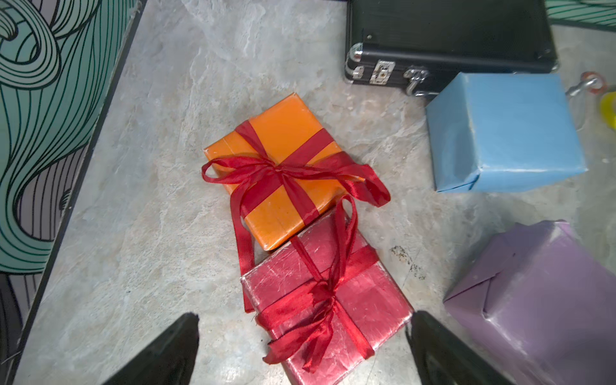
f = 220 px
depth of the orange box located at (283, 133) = 25.7 centimetres
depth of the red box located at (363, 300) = 22.0 centimetres
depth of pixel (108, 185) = 32.3 centimetres
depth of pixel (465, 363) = 6.5 centimetres
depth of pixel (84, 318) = 28.2 centimetres
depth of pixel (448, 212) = 31.7 centimetres
